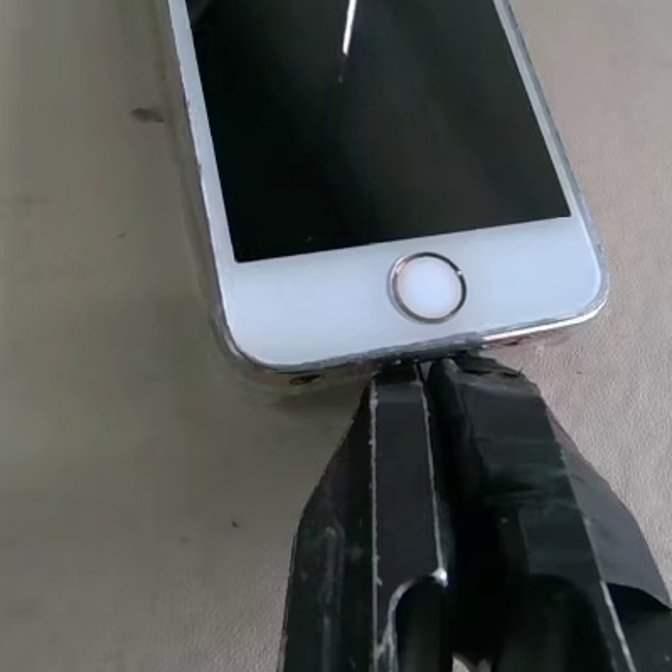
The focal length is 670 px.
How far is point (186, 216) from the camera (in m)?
0.108
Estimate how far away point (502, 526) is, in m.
0.061
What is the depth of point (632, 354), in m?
0.113
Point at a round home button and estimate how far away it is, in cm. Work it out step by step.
Location: (426, 287)
Opposite edges: (391, 288), (465, 288)
Apparent span = 465 - 391 = 74 px
Real span: about 1.1 cm
Distance = focal length * real span / apparent span = 670 * 1.1 / 74 = 10.0 cm
